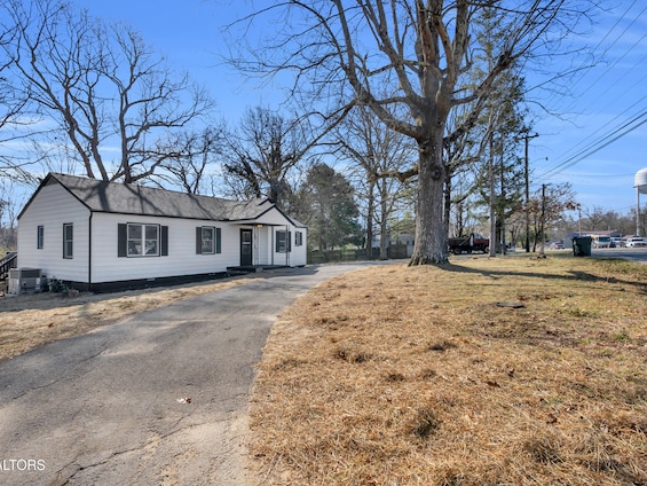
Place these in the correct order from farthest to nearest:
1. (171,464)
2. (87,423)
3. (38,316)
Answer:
(38,316)
(87,423)
(171,464)

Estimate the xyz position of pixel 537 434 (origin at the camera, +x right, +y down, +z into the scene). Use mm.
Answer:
(1343, 1207, 2351)

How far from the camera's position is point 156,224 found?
556 inches

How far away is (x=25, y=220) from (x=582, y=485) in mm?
19114

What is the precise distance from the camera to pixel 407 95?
35.3ft

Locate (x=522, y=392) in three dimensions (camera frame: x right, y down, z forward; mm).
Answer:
(1584, 1192, 2974)

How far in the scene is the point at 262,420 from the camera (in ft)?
9.67

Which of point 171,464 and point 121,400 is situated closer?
point 171,464

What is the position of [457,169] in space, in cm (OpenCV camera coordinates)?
(897, -496, 2489)

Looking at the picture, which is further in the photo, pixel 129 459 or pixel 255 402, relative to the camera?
pixel 255 402

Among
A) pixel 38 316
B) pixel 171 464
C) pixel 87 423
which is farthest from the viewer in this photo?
pixel 38 316

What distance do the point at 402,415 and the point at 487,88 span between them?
10.7 meters

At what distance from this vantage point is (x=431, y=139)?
11.2m

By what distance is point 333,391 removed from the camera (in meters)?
3.32

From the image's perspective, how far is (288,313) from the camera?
23.6ft

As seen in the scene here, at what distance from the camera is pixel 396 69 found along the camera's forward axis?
10.4 m

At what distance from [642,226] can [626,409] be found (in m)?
80.9

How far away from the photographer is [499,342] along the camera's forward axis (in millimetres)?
4262

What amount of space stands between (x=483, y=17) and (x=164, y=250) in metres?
13.4

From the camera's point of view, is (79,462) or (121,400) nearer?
(79,462)

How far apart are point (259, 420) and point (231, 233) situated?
51.1 ft

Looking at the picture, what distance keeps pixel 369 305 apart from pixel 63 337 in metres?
5.29

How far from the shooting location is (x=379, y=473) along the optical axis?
7.09 ft
